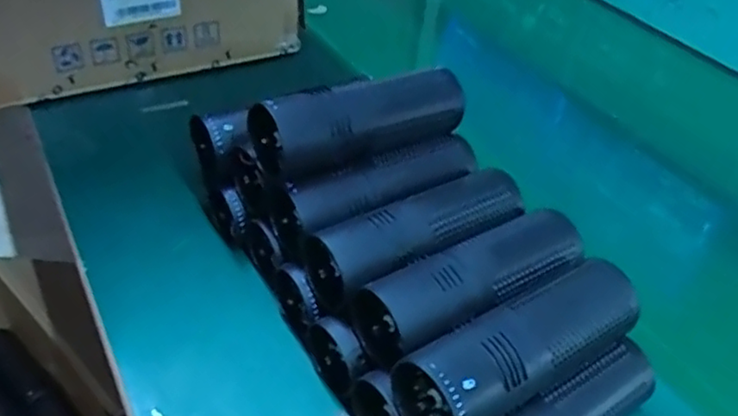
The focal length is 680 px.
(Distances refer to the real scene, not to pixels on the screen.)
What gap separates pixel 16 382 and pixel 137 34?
1.923 feet

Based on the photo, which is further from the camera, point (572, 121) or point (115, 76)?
point (572, 121)

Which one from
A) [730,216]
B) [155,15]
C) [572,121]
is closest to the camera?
[155,15]

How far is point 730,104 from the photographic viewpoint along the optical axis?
1.825m

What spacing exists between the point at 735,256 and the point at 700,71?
532 millimetres

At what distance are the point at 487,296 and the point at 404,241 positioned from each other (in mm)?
71

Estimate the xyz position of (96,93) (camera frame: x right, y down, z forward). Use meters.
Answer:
(-0.302, -0.126, 0.754)

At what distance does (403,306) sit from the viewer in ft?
1.342

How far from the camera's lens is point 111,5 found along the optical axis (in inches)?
27.99

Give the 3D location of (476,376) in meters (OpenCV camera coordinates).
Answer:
(0.058, 0.092, 0.370)

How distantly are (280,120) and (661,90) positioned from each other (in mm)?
1811

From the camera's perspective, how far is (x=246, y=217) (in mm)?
549

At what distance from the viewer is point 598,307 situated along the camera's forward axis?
0.424 meters

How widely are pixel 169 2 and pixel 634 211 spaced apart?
163.3cm

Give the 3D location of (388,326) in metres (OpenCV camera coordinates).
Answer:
(0.012, 0.073, 0.417)

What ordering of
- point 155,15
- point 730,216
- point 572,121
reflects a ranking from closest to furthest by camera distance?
point 155,15 < point 730,216 < point 572,121

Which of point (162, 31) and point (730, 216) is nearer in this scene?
point (162, 31)

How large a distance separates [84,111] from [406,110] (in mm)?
412

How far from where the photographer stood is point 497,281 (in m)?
0.427

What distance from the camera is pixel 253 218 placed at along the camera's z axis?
21.19 inches

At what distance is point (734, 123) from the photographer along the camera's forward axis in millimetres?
1830

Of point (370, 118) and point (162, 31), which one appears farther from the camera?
point (162, 31)

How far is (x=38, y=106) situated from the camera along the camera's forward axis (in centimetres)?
71.8
